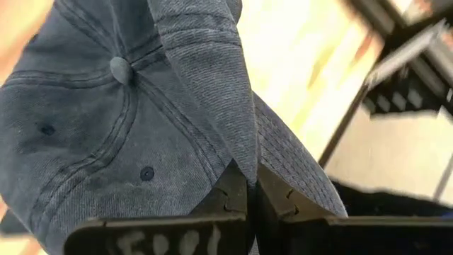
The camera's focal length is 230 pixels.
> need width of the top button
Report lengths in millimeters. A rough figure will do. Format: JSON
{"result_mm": 16}
